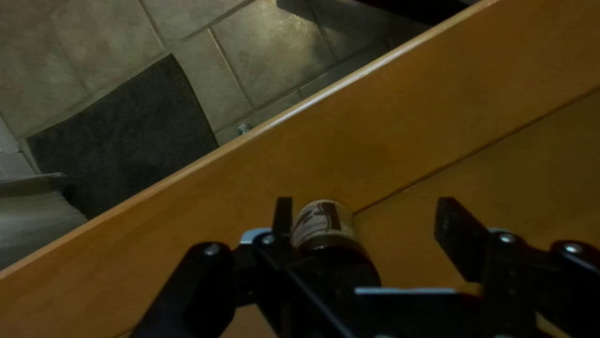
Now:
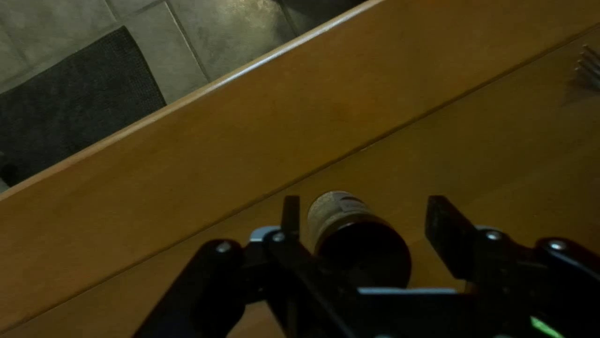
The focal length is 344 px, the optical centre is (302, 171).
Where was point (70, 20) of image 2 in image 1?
[123, 51]
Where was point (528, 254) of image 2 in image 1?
on the gripper
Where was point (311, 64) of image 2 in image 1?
[353, 107]
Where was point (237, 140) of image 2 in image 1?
[281, 182]
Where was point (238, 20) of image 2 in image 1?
[276, 42]
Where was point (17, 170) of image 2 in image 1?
[77, 190]
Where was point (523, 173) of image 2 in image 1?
[583, 212]
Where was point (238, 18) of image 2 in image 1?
[276, 39]
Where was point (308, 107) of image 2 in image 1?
[350, 149]
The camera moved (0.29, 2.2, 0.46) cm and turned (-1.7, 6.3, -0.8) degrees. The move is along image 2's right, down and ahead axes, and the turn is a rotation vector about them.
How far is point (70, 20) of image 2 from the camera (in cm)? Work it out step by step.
Match in image 1: (123, 51)
Lens distortion: small
Without the rotation = (123, 51) rotated by (1.7, -6.3, 0.8) degrees = (71, 28)
Parallax in y = 28 - 20 = 8 px, too small to triangulate
Depth ≈ 104.6 cm
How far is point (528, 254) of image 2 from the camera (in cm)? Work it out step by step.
Match in image 1: it moves with the camera, so can't triangulate
Depth ≈ 11.9 cm
